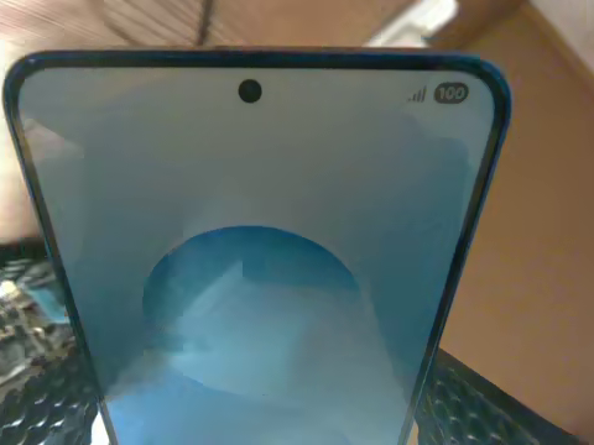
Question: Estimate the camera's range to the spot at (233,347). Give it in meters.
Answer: Looks like 0.084 meters.

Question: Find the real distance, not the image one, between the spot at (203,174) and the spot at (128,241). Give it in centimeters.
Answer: approx 2.0 centimeters

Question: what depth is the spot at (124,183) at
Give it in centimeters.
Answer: Approximately 6.5 centimeters.

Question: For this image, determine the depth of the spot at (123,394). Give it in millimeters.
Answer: About 89 millimeters.

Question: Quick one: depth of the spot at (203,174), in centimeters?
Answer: It's about 6.5 centimeters away.

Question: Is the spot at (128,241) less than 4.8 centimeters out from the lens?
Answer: Nope

